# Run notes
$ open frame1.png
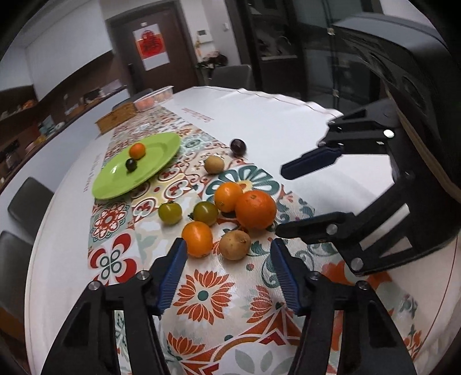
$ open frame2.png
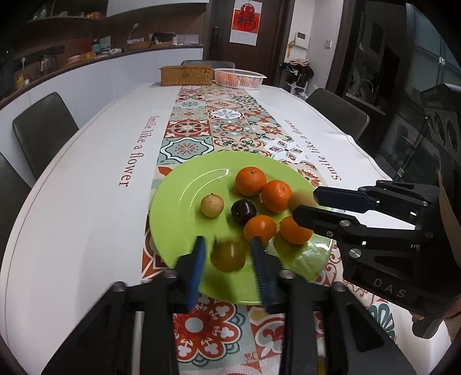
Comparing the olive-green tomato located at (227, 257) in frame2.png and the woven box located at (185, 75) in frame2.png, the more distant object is the woven box.
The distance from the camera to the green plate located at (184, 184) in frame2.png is 22.2 centimetres.
